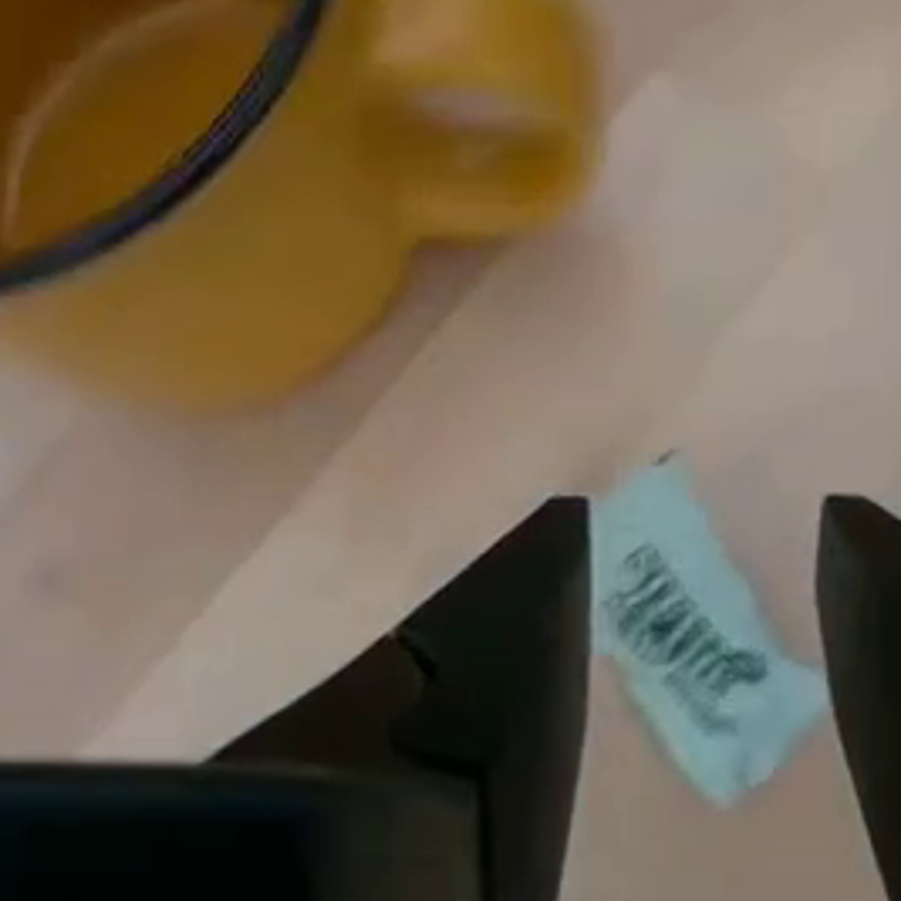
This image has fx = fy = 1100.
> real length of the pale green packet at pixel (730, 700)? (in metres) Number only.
0.059
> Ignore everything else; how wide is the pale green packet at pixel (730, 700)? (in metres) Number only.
0.028
